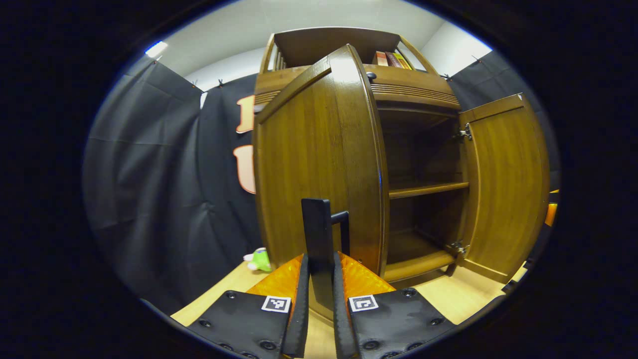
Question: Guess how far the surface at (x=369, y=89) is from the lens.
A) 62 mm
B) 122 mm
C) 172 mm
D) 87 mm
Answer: B

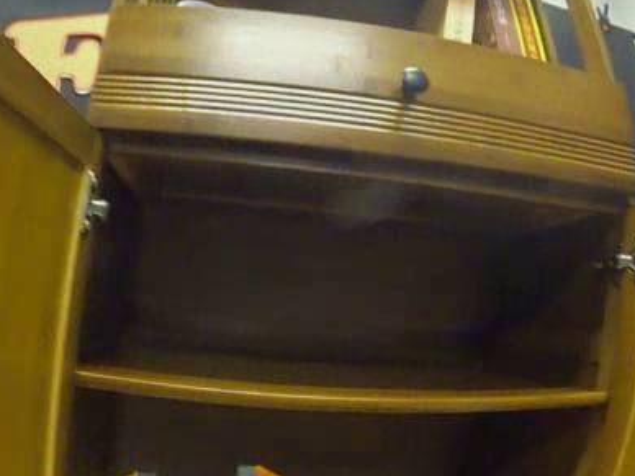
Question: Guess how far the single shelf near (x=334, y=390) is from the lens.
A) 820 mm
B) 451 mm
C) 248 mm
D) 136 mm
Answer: B

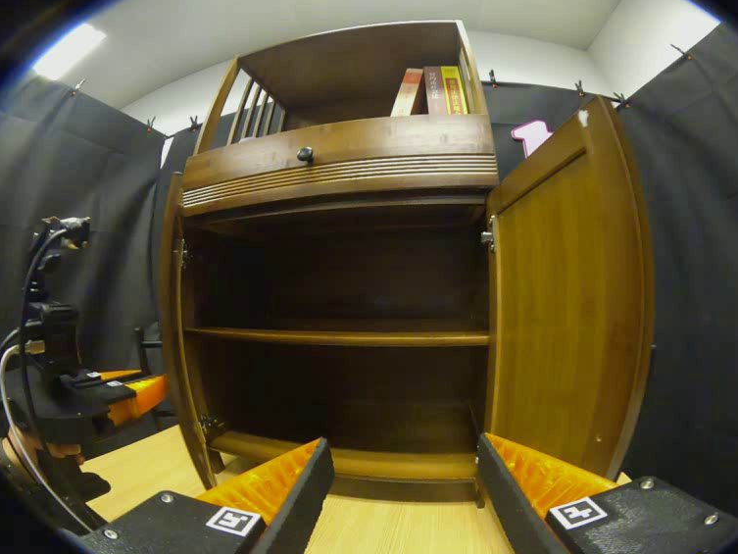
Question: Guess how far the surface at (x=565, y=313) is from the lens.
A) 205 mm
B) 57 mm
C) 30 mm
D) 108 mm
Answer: A

